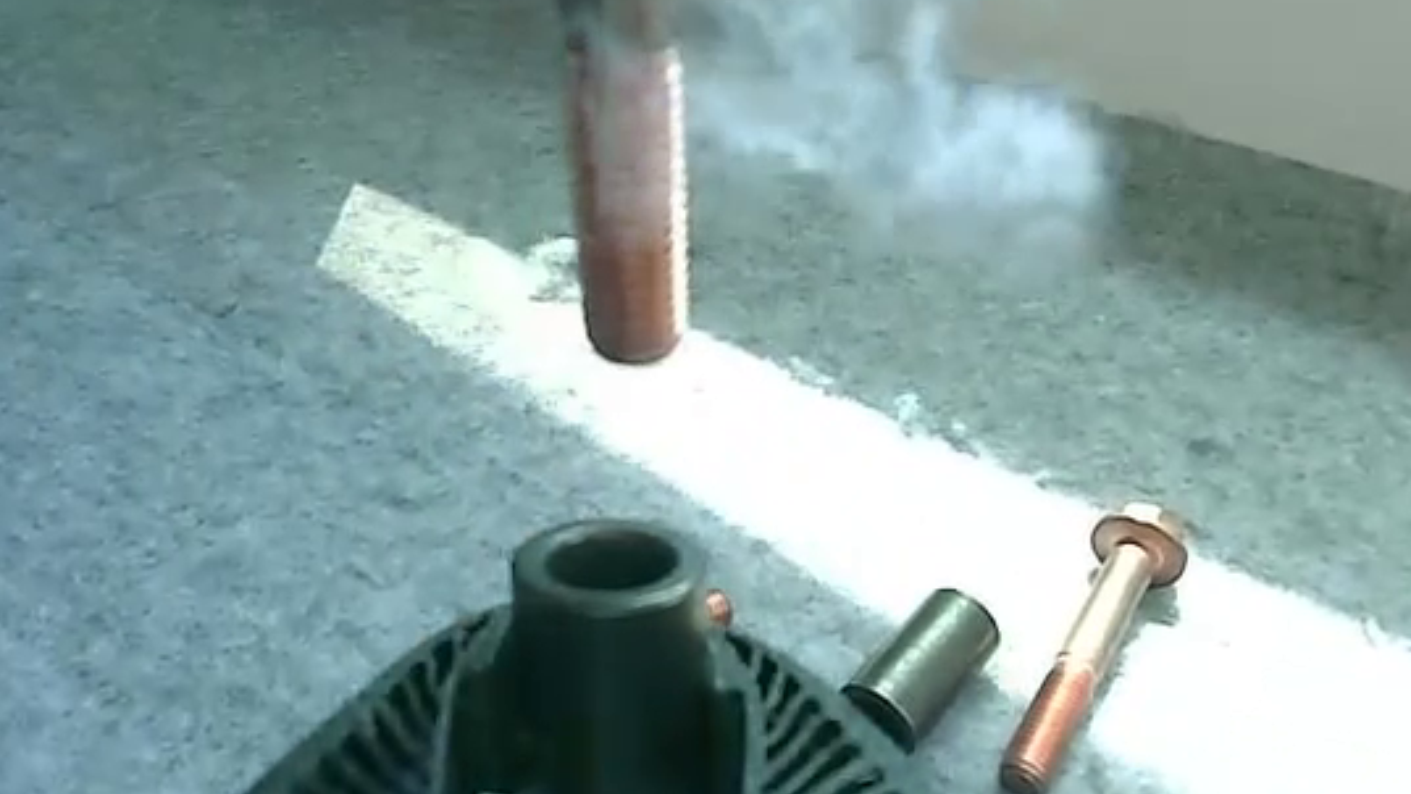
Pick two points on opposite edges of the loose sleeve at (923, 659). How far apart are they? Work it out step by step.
True span ≈ 1.5 cm
Edge pixels: (897, 637), (959, 690)
Span in pixels = √((959 − 897)² + (690 − 637)²) = 82 px
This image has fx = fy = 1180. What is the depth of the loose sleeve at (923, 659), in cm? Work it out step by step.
Distance from the camera = focal length × true span / span in pixels = 1180 × 1.5 / 82 = 21.6 cm
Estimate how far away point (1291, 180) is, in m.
0.401
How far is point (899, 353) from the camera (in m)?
0.328
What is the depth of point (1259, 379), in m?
0.317
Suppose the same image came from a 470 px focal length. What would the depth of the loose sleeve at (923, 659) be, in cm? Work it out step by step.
Distance from the camera = focal length × true span / span in pixels = 470 × 1.5 / 82 = 8.6 cm
